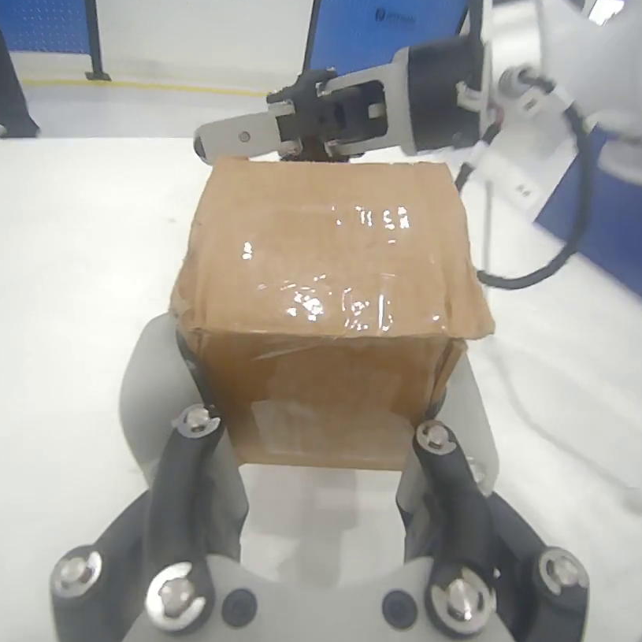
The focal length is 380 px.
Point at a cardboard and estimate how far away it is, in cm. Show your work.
Pixel: (328, 300)
Opposite edges: (173, 311), (490, 317)
Size in the image = sqrt((490 - 173)^2 + (317 - 311)^2) = 317 px
True size ≈ 7.8 cm
Distance = focal length * true size / size in the image = 380 * 7.8 / 317 = 9.4 cm
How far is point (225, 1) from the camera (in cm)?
232.2
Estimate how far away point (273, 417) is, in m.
0.11
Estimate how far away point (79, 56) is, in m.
2.15
